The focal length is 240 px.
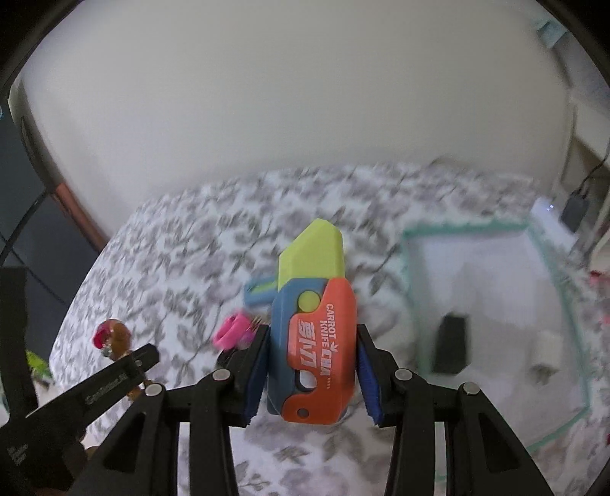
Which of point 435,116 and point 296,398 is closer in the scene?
point 296,398

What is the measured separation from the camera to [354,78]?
1.152ft

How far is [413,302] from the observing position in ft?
0.839

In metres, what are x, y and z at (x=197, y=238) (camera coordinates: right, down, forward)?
(-0.225, -0.062, 0.434)

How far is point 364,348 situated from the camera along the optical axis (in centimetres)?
9.3

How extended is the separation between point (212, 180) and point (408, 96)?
1.856 ft

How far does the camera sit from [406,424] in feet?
0.169

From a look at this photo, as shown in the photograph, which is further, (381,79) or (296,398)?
(381,79)

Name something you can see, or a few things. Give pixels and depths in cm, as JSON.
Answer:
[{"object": "carrot knife toy", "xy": [315, 332], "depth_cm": 10.0}]

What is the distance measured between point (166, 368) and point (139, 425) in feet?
0.916

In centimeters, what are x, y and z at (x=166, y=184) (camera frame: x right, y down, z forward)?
(-48.5, -28.9, 65.6)

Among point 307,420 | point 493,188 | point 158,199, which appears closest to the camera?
point 307,420

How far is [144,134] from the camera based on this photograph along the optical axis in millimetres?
509

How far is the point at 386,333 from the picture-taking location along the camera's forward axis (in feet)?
0.799

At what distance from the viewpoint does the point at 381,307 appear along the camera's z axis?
0.264 metres

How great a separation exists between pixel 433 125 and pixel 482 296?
372 millimetres

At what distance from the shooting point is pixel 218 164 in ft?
1.891

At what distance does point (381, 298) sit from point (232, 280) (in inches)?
8.47
